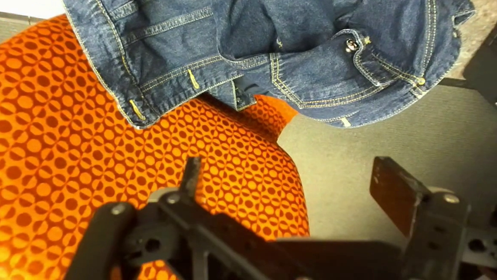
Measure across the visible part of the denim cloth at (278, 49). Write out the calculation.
Actual size ≈ 48.0 cm
Opposite edges: (84, 49), (459, 49)
Size in the image = 459 - 84 = 375 px
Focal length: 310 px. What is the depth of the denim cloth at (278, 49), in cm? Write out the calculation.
Depth = focal length · actual size / size in the image = 310 · 48.0 / 375 = 39.7 cm
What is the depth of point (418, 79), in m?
0.46
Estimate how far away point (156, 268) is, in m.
0.33
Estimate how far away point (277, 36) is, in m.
0.46
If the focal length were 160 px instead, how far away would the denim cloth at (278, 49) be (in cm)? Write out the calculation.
Depth = focal length · actual size / size in the image = 160 · 48.0 / 375 = 20.5 cm
